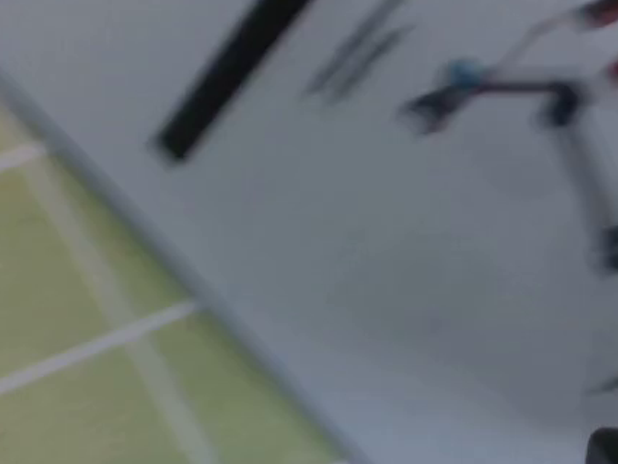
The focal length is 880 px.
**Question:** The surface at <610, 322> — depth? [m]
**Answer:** The depth is 0.193 m.

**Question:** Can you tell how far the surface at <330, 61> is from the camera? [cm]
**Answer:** Somewhere near 20.2 cm.

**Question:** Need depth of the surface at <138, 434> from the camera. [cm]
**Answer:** 19.8 cm from the camera.

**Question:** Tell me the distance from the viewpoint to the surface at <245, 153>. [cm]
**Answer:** Roughly 20.2 cm from the viewpoint.

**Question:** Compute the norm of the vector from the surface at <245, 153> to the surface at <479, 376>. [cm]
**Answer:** 7.3 cm

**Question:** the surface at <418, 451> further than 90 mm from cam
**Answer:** Yes

